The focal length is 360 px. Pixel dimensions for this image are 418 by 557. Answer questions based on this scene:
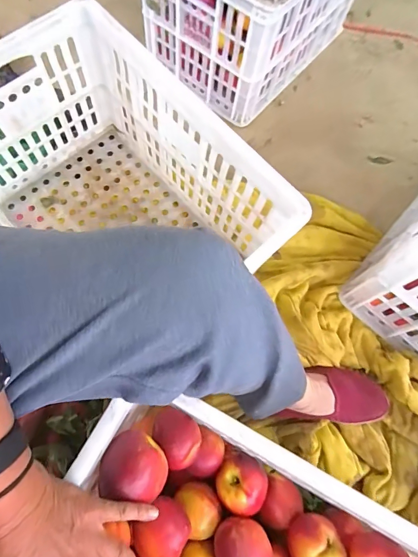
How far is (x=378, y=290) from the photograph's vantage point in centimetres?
64.0

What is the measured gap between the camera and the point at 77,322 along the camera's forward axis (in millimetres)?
275

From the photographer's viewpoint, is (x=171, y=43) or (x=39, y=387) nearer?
(x=39, y=387)

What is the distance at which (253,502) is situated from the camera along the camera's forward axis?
466mm

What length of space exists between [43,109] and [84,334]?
0.547m

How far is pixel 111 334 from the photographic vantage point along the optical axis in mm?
275

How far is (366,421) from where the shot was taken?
2.163 feet

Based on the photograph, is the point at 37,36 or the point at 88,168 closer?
the point at 37,36

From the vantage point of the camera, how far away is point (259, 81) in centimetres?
77.8

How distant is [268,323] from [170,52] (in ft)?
2.668

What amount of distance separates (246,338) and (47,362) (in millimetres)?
176

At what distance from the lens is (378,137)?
92.1 centimetres

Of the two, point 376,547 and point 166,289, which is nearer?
point 166,289

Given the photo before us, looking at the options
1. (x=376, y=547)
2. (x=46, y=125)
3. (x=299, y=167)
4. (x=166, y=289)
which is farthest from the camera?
(x=299, y=167)

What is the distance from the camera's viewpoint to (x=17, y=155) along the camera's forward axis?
670 mm

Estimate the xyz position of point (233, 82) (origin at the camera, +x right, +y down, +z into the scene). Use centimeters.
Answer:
(5.4, -45.2, 80.2)

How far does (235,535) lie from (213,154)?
50.9 cm

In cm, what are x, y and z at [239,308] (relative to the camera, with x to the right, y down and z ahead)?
(2.4, 2.4, 29.2)

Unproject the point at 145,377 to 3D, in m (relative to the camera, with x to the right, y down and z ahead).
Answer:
(-0.058, 0.088, 0.317)

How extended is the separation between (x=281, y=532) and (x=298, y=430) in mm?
176

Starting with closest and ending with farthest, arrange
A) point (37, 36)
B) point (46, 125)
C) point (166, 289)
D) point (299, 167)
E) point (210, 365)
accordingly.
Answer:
point (166, 289), point (210, 365), point (37, 36), point (46, 125), point (299, 167)

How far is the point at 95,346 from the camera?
283mm

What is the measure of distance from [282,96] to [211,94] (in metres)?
0.204
